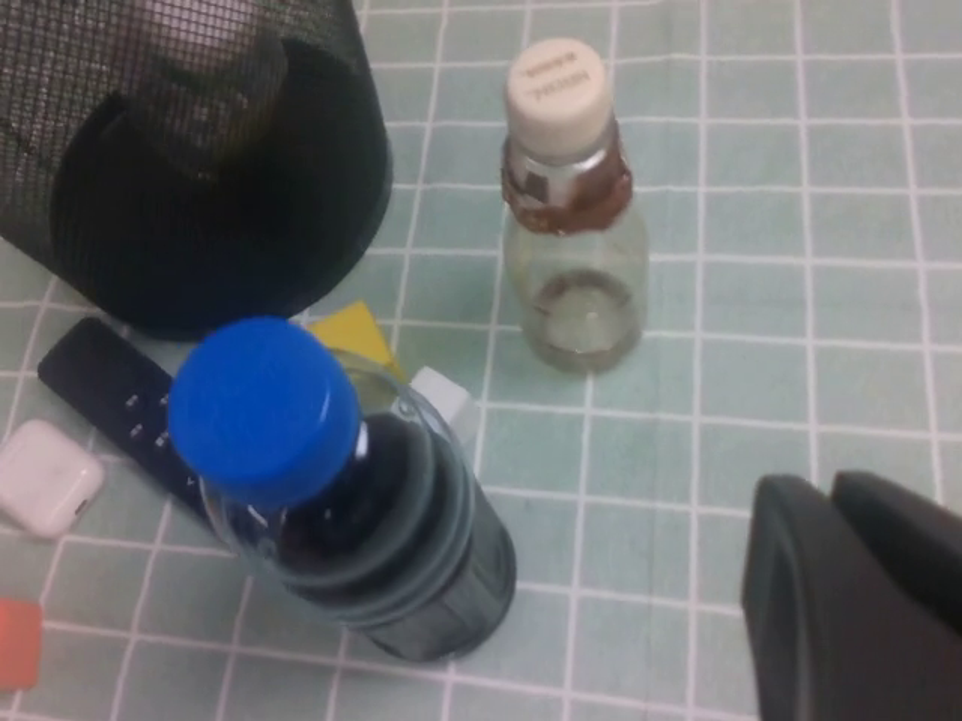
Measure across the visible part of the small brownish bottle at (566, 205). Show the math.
True size: about 4.3 cm
Endpoints: (510, 207), (632, 204)
Size in the image = sqrt((632 - 510)^2 + (207 - 204)^2) = 122 px
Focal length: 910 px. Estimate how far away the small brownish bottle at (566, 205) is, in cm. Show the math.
Depth = focal length * true size / size in the image = 910 * 4.3 / 122 = 32.1 cm
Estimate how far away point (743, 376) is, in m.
0.412
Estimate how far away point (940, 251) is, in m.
0.422
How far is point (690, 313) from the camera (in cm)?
42.8
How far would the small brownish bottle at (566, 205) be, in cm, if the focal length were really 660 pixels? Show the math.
Depth = focal length * true size / size in the image = 660 * 4.3 / 122 = 23.3 cm
